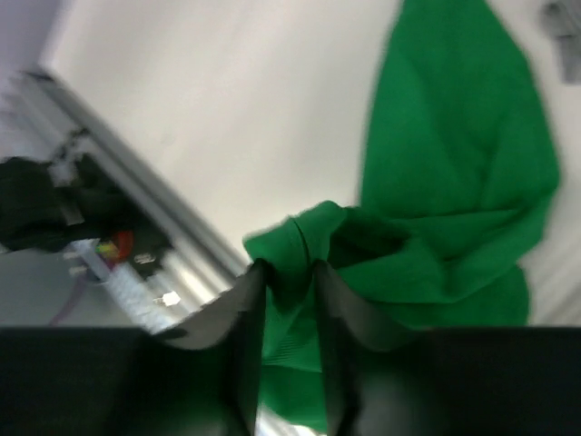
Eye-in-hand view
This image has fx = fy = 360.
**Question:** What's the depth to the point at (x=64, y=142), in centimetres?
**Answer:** Roughly 50.5 centimetres.

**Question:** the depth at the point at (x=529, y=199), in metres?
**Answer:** 0.252 metres or so.

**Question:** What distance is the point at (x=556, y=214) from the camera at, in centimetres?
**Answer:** That's 25.7 centimetres.

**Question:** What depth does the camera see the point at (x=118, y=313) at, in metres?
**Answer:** It's 0.463 metres away.

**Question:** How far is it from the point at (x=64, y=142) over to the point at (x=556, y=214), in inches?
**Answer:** My estimate is 23.2 inches.

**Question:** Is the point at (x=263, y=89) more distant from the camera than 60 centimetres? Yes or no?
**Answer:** No

